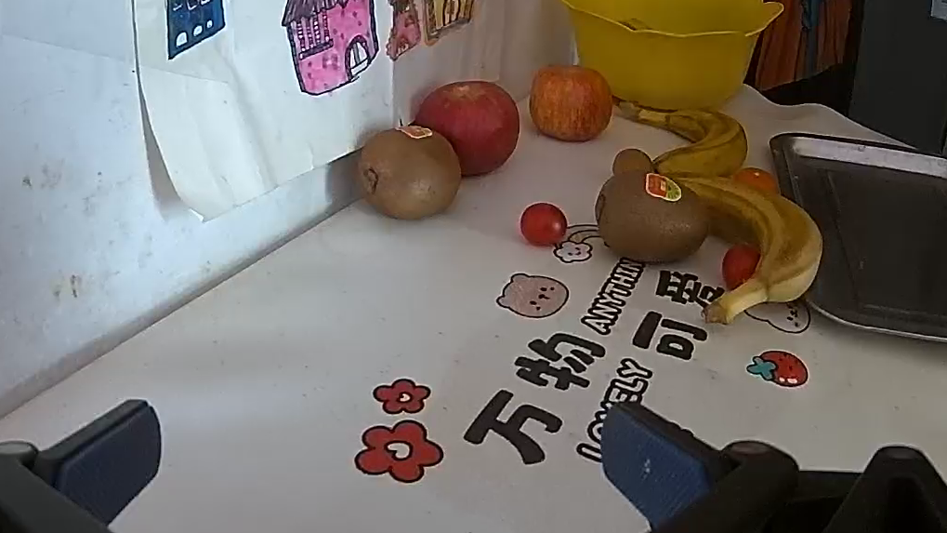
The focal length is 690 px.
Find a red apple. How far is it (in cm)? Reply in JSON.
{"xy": [477, 116], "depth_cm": 43.9}
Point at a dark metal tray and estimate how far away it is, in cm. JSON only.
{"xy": [926, 251], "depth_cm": 35.8}
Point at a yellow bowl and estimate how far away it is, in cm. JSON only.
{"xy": [673, 37], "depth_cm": 51.3}
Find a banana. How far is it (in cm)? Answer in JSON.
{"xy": [786, 238], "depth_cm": 31.1}
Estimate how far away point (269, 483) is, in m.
0.233
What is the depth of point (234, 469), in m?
0.238
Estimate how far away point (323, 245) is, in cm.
37.9
